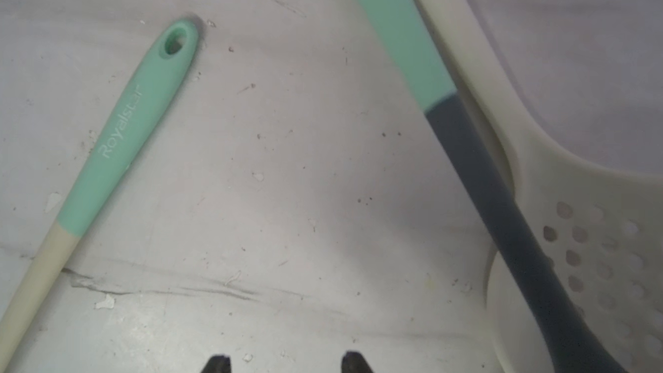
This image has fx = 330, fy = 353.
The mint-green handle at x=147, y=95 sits 16 cm from the camera.
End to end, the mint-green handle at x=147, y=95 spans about 11 cm.
